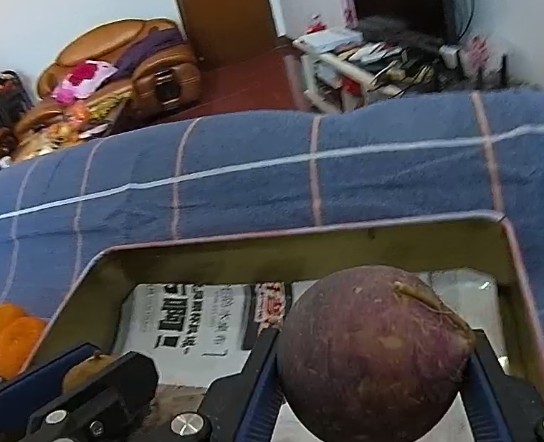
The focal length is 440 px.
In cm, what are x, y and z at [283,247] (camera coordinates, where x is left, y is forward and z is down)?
(-0.5, 19.9, 1.2)

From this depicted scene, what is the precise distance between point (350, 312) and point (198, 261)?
0.133 metres

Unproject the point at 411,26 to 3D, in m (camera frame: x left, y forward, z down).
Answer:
(-0.487, 1.464, -0.728)

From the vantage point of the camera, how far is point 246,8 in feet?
12.942

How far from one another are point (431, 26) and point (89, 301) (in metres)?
1.460

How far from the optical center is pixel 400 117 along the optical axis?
22.0cm

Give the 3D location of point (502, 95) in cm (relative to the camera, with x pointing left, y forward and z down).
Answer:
(-12.0, 20.5, -6.9)

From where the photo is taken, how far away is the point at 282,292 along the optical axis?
0.211 metres

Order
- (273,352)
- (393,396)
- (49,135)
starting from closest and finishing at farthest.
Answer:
(393,396)
(273,352)
(49,135)

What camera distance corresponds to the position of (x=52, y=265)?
0.988 feet

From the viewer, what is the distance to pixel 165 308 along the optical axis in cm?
22.9

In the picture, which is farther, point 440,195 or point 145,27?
point 145,27

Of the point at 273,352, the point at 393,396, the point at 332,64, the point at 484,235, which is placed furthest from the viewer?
the point at 332,64

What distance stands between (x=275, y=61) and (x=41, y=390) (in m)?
3.906

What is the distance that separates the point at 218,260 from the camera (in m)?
0.214

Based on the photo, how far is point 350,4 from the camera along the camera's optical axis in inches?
77.22

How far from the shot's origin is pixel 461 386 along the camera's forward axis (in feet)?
0.310

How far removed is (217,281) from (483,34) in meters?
1.420

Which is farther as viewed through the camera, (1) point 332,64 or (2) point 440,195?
(1) point 332,64

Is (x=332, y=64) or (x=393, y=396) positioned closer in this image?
(x=393, y=396)

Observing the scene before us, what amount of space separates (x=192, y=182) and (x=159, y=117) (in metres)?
3.077

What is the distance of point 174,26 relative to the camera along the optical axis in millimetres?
3453

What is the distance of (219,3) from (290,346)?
434.0cm
